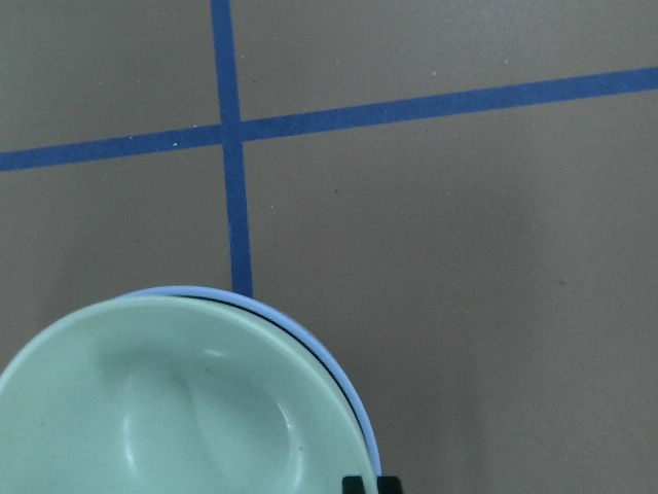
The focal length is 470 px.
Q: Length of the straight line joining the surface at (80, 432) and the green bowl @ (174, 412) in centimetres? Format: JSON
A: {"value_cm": 3.5}
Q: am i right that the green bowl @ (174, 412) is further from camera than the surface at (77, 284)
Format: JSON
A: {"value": false}
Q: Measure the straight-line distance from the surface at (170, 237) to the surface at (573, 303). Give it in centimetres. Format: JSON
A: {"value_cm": 18.7}
